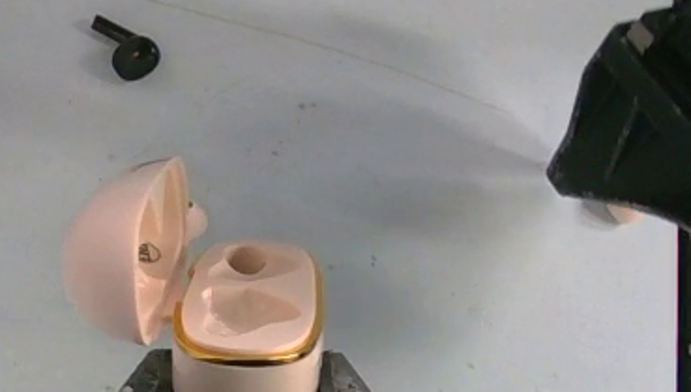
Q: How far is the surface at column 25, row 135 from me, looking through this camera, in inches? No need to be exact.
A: 11 in
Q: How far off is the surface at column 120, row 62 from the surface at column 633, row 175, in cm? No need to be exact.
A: 19 cm
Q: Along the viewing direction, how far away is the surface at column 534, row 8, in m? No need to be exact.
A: 0.40 m
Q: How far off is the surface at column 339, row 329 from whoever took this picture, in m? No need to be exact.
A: 0.31 m
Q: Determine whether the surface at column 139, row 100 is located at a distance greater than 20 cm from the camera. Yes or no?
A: Yes
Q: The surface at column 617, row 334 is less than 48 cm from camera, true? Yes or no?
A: Yes
